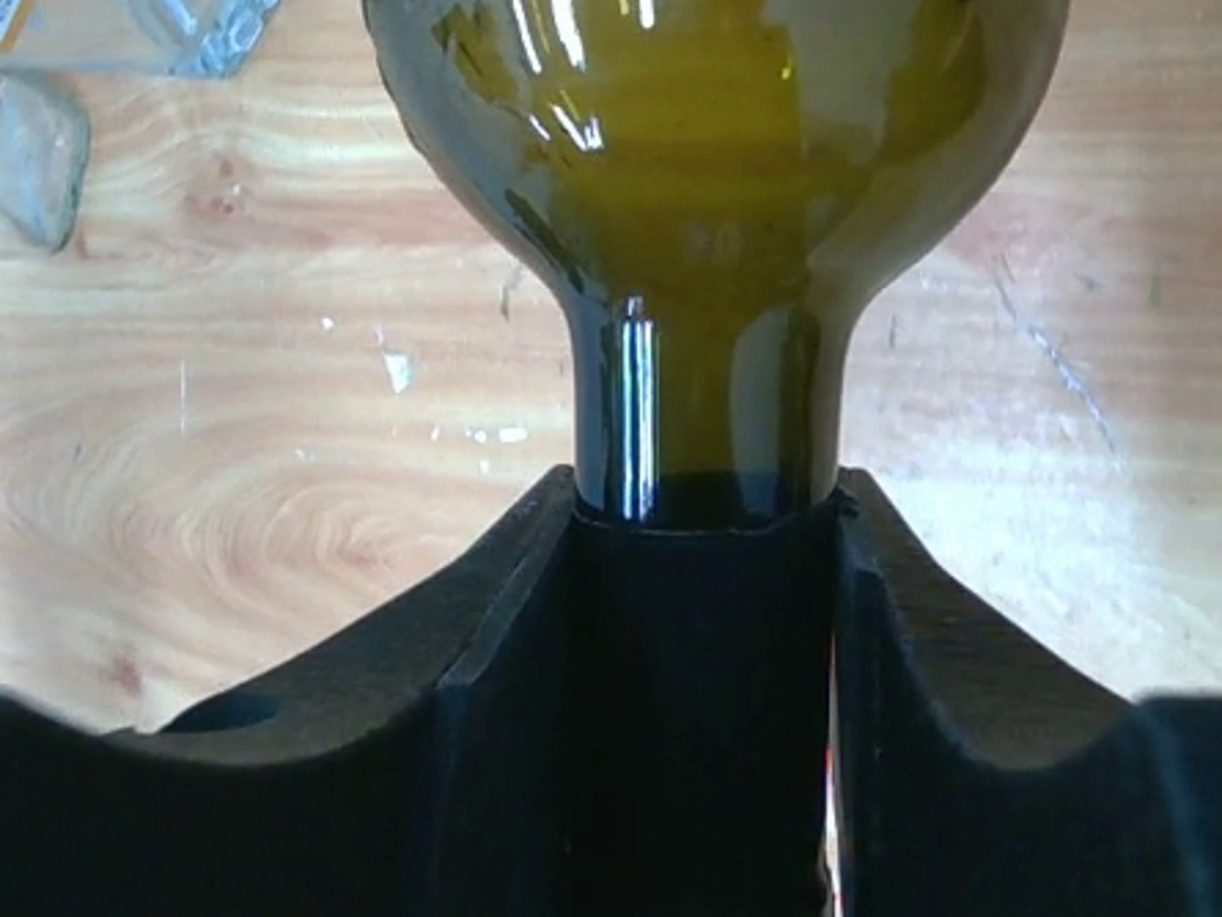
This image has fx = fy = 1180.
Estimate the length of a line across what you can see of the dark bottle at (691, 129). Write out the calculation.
Physical size ≈ 6.0 cm
Edges: (410, 129), (1022, 129)
Size in pixels = 1022 − 410 = 612 px
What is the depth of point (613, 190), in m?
0.11
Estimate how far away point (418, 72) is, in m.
0.11
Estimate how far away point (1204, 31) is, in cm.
20.4
